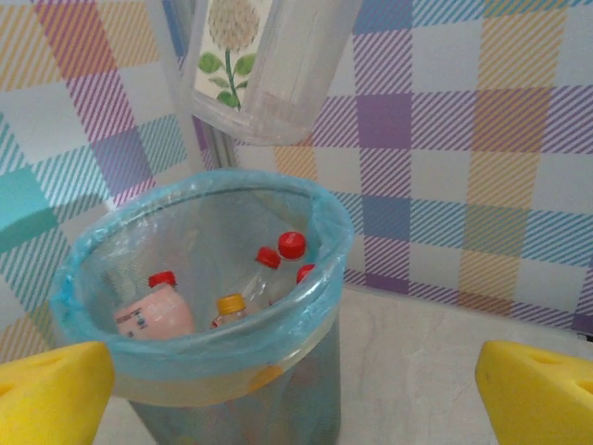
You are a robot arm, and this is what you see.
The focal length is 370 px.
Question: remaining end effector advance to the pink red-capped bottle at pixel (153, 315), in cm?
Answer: 19.1 centimetres.

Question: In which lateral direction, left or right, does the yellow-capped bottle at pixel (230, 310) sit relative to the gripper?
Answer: Going by the photo, left.

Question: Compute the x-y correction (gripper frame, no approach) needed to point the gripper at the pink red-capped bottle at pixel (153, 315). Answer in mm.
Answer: The sideways and vertical offset from the gripper's axis to the pink red-capped bottle at pixel (153, 315) is 125 millimetres to the left and 146 millimetres down.

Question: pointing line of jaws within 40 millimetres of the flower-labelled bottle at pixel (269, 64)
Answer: No.

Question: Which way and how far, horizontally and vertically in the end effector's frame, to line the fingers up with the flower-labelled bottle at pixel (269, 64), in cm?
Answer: Go 0.9 centimetres to the left and 6.6 centimetres up.

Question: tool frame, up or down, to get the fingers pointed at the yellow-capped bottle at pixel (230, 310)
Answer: In the gripper frame, pointing straight at the yellow-capped bottle at pixel (230, 310) requires the gripper to move down.

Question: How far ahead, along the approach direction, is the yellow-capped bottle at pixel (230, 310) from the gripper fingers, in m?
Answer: The yellow-capped bottle at pixel (230, 310): 0.253 metres.

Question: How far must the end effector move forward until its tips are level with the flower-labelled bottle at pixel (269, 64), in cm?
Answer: Something like 8.9 centimetres.

